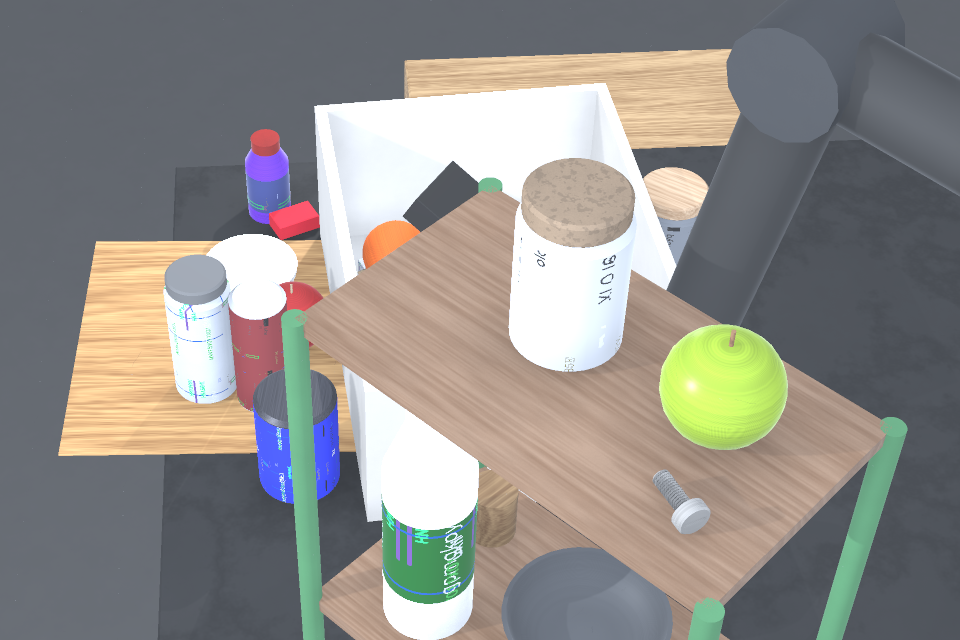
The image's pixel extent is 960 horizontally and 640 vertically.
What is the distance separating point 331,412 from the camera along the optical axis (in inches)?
57.58

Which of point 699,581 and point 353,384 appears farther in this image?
point 353,384

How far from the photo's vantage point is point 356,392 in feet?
4.889

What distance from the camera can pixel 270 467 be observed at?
149.3 centimetres

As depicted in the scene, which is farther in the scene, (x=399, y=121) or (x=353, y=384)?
(x=399, y=121)

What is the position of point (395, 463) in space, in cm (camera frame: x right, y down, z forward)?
(-5.1, 8.6, 100.4)

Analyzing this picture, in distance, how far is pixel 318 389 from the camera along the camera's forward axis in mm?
1476

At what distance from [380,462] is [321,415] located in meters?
0.066

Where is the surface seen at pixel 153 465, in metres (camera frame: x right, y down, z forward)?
(-0.543, 0.242, 2.778)

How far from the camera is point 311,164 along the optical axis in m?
1.878

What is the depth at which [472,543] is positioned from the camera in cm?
105.7

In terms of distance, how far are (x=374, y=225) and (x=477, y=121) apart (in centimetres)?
16.7

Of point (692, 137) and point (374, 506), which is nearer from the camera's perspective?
point (374, 506)

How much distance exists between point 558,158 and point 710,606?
1.006 metres

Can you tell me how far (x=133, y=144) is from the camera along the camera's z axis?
3.389 meters

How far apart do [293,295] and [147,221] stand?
1.666 meters

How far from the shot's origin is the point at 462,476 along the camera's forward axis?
1005 millimetres
